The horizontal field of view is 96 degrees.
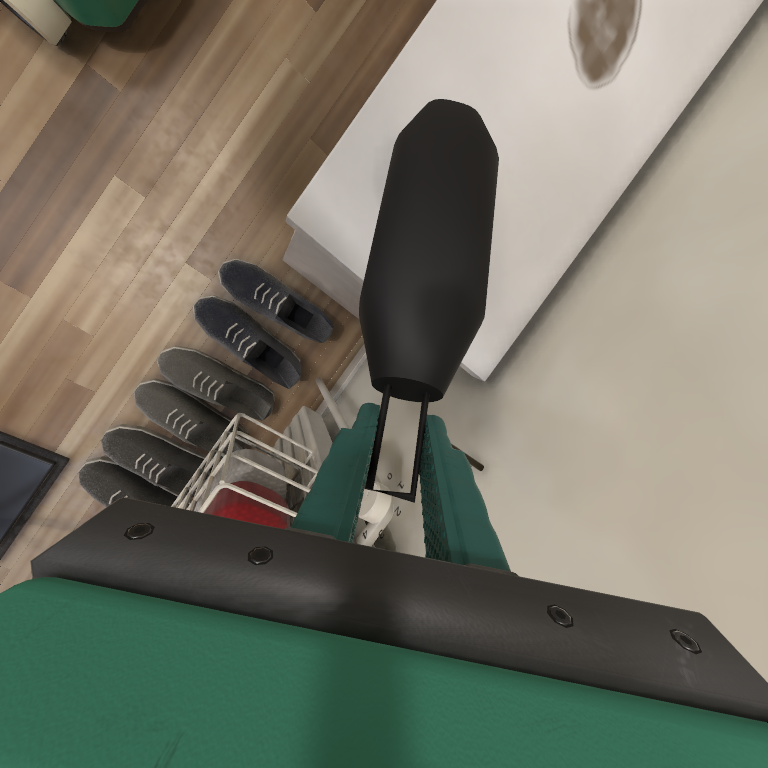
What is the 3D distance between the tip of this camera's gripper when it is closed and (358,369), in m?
0.70

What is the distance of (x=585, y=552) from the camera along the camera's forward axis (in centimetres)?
26.3

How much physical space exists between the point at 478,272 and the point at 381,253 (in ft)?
0.18

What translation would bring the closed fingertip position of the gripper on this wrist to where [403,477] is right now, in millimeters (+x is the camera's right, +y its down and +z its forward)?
(19, 109, 288)

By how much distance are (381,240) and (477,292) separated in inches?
2.50

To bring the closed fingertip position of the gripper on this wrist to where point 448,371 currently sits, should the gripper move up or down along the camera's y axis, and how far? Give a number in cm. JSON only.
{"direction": "up", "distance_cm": 3.3}

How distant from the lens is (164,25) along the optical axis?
0.66 meters

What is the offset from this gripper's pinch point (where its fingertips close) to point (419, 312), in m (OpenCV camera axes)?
(0.010, -0.064, -0.025)

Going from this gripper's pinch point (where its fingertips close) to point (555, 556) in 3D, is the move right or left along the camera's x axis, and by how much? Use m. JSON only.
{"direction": "right", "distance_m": 0.130}

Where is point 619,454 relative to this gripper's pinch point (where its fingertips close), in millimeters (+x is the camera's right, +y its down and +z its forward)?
(185, 32, 76)

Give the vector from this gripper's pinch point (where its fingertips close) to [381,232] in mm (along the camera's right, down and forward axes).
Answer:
(-11, -117, -2)

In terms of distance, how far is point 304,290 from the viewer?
867 mm

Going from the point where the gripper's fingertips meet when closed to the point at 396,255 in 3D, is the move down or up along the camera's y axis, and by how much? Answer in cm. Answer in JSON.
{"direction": "up", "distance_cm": 9.7}

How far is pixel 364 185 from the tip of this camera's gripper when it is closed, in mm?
263

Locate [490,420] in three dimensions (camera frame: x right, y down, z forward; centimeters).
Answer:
(13.1, 4.5, 42.0)

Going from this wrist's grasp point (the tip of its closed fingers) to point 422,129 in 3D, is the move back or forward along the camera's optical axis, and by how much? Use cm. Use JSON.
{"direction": "forward", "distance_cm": 2.8}

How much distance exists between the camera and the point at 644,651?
0.200 ft

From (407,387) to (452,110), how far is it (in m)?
0.22

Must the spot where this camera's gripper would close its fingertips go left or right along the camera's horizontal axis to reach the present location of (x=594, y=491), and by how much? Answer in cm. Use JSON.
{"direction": "right", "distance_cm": 16.4}

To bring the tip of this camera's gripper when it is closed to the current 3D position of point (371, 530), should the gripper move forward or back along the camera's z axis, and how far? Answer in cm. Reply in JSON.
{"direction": "forward", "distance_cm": 17.5}
